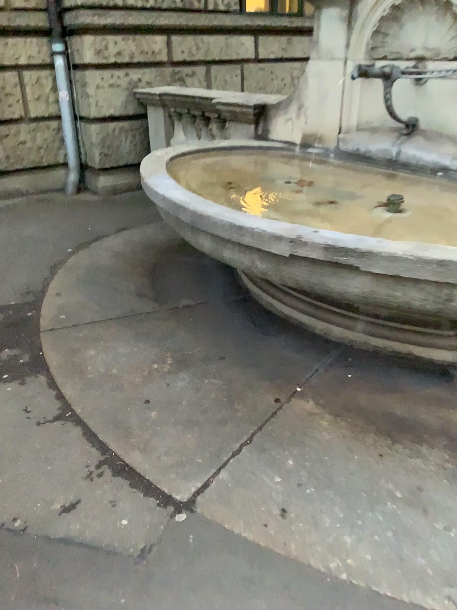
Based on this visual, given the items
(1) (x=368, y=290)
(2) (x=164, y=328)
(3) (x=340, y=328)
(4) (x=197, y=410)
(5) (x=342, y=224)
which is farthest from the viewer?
(5) (x=342, y=224)

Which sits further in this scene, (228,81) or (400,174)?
(228,81)

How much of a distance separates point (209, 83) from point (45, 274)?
2.51m

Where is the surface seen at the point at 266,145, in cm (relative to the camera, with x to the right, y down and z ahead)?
(28, -109, 362)

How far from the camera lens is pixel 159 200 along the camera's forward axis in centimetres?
252

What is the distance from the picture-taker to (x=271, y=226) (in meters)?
2.02

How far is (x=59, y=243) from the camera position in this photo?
4.17m

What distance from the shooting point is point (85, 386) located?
2.40 m

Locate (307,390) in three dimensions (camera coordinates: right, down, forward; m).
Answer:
(0.37, 0.43, 2.34)

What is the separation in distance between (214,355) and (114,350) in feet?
1.76

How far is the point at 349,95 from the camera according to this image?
3213mm

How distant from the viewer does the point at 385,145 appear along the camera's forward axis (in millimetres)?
3082

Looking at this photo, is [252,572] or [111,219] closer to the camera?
[252,572]

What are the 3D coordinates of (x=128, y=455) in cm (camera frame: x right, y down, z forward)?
(-39, 61, 198)

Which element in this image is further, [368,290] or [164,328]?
[164,328]

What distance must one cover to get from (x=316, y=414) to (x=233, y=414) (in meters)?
0.36

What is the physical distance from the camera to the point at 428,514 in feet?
5.65

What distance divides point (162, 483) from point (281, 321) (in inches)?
51.7

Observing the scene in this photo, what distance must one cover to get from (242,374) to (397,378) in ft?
2.44

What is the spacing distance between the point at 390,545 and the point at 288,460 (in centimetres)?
47

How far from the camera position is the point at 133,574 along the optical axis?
1536mm

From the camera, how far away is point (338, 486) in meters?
1.83

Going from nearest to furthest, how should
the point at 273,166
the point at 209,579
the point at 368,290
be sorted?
the point at 209,579, the point at 368,290, the point at 273,166
